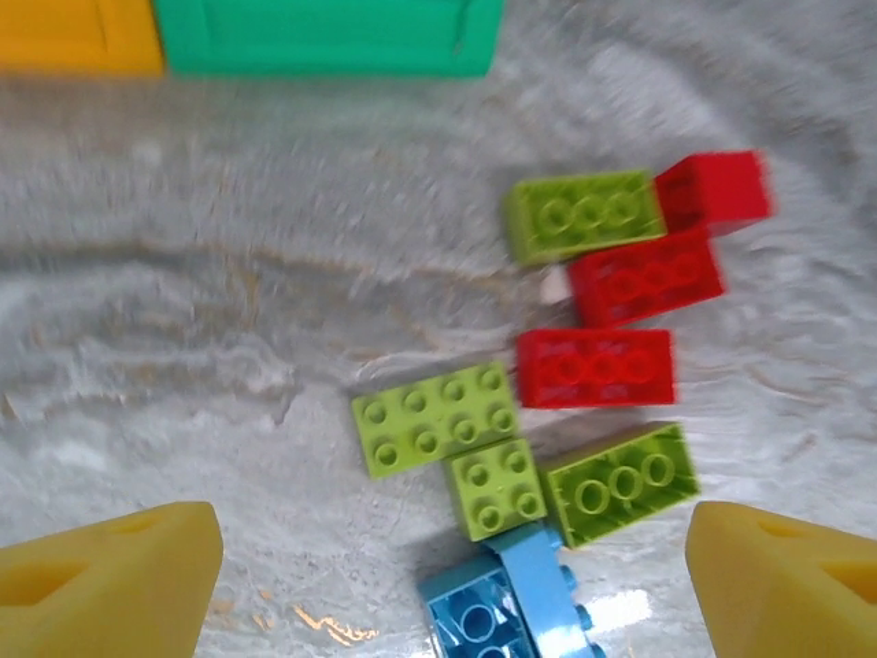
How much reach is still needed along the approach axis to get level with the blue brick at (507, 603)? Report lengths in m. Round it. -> 0.07 m
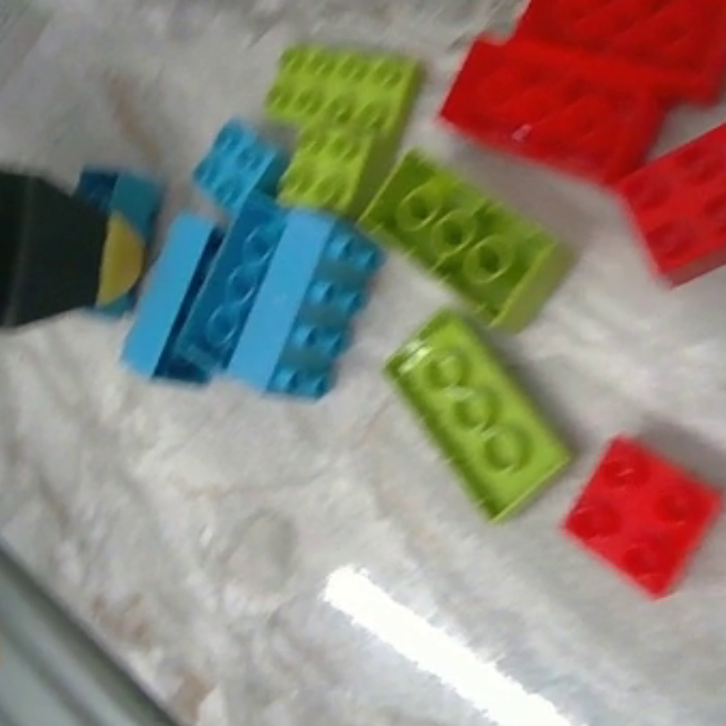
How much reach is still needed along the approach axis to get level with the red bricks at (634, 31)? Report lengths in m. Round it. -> 0.19 m
